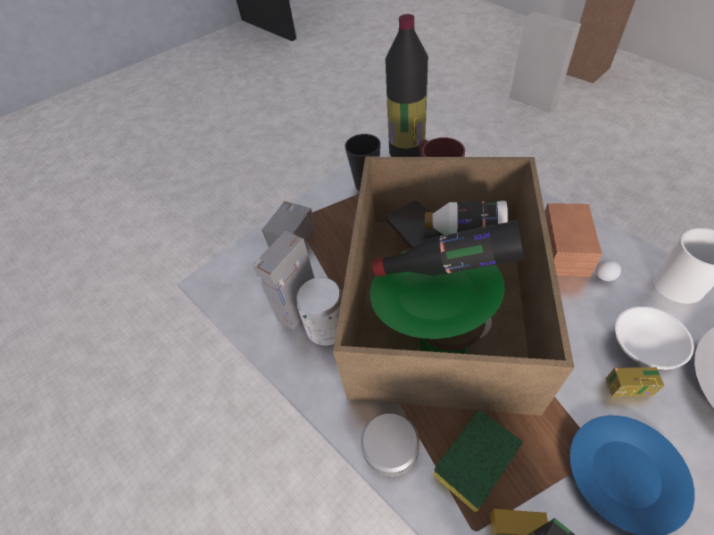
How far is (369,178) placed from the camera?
827 millimetres

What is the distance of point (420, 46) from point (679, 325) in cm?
68.1

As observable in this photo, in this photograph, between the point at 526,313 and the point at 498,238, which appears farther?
the point at 526,313

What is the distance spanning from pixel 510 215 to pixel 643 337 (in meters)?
0.32

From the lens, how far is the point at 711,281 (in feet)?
2.33

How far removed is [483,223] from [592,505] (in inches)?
16.89

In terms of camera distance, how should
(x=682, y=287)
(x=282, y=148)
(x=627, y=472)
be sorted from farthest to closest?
(x=282, y=148)
(x=682, y=287)
(x=627, y=472)

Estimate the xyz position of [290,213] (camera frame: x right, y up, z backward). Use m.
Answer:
(-0.137, 0.111, -0.906)

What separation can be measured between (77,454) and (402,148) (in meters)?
1.43

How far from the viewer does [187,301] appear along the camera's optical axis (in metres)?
1.80

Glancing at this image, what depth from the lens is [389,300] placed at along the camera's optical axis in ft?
2.31

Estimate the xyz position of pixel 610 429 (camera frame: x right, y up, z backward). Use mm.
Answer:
(368, -235, -639)

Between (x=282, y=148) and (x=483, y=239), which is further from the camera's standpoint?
(x=282, y=148)

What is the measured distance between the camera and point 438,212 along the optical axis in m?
0.77

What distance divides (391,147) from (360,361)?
0.62 metres

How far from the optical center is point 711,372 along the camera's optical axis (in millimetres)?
676

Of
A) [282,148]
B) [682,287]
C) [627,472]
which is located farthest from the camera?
[282,148]

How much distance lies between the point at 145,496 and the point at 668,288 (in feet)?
4.90

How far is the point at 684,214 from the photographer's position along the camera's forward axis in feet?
6.05

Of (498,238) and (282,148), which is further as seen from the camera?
(282,148)

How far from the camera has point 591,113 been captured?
7.591ft

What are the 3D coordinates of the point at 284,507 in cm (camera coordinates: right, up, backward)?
(-21.5, -71.2, -130.5)

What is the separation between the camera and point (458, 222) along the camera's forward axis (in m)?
0.74
